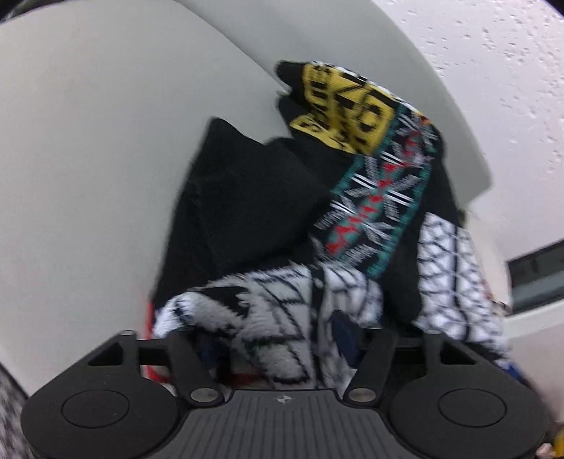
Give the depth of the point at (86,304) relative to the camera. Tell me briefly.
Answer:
Close to 13.6 centimetres.
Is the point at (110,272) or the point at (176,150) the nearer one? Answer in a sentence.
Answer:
The point at (110,272) is in front.
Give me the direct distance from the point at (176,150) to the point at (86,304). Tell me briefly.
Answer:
Estimated: 17.6 centimetres.
